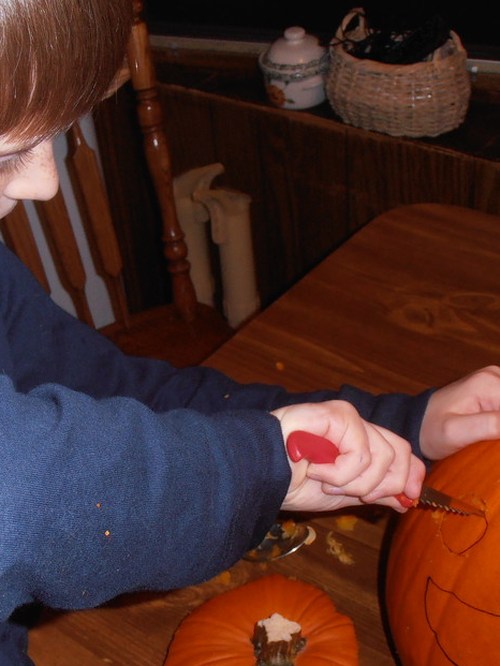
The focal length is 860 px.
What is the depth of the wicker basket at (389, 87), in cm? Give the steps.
Opposite edges: (325, 75), (470, 75)
Real size ≈ 27.1 cm
Size in pixels = 470 - 325 = 145 px
Distance = focal length · real size / size in pixels = 860 · 27.1 / 145 = 160.7 cm
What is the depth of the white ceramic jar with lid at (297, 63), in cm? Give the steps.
Opposite edges: (292, 26), (292, 110)
Real size ≈ 17.3 cm
Size in pixels = 110 - 26 = 84 px
Distance = focal length · real size / size in pixels = 860 · 17.3 / 84 = 177.1 cm
